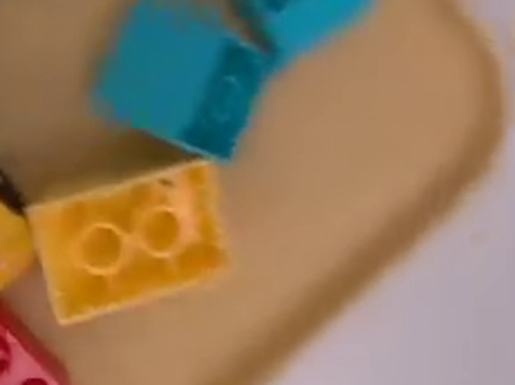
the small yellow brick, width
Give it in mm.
32
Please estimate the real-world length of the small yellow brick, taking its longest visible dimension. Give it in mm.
48
